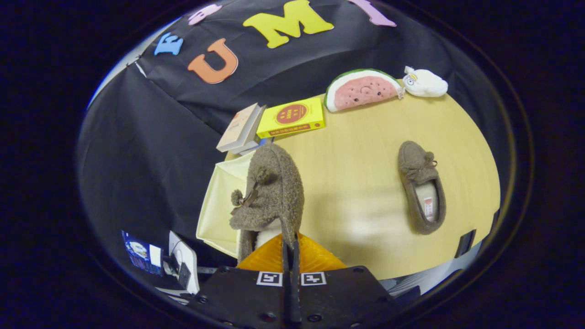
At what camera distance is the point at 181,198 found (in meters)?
0.823

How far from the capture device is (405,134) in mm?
339

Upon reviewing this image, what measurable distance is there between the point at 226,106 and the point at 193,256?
1.061m

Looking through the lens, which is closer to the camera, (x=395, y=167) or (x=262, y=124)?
(x=395, y=167)

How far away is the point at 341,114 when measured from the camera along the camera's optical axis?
521 mm

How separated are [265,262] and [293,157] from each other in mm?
437

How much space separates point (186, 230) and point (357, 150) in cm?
131.5

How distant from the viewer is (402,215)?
0.803 feet

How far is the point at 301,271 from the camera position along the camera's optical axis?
73mm

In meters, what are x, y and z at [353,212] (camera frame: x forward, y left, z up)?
(0.311, -0.131, -0.122)

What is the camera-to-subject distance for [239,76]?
2.100ft

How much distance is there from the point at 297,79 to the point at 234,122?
0.428m

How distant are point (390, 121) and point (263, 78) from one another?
2.276ft

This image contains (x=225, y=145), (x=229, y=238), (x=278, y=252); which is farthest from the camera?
(x=225, y=145)

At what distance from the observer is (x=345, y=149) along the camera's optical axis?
0.422 metres

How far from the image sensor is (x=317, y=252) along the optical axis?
0.099 m

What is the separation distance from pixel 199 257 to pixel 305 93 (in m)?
1.572

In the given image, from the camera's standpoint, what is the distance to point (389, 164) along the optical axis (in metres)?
0.325

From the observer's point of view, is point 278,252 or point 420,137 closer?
point 278,252

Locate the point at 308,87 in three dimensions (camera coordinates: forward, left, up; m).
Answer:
(0.706, -0.066, 0.511)

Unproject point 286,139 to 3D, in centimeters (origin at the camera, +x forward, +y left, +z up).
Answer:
(58.3, 4.2, 12.6)

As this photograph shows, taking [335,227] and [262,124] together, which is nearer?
[335,227]

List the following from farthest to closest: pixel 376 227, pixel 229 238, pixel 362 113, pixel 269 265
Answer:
pixel 362 113
pixel 229 238
pixel 376 227
pixel 269 265
